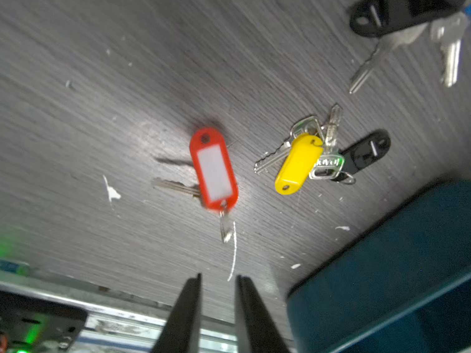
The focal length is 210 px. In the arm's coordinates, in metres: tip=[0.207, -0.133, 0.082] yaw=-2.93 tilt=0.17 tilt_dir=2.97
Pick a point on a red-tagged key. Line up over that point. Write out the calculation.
Red-tagged key: pixel (218, 189)
Going straight down, the gripper lands at: (198, 194)
Gap right in the picture ≈ 0.010 m
Gap up in the picture ≈ 0.021 m
Picture right, in the arm's axes = (cos(yaw), sin(yaw)) = (cos(-2.93), sin(-2.93)) = (-0.978, -0.210)
Picture up, in the arm's axes = (-sin(yaw), cos(yaw)) = (0.210, -0.978)
Move = gap right × picture right + gap up × picture up = 0.010 × (-0.978, -0.210) + 0.021 × (0.210, -0.978) = (-0.005, -0.023) m
New position = tip + move = (0.207, -0.133) + (-0.005, -0.023) = (0.202, -0.156) m
Distance to move = √((-0.005)² + (-0.023)²) = 0.024 m
Lined up to begin with (within 0.02 m)? 0.024 ≥ 0.02, so no
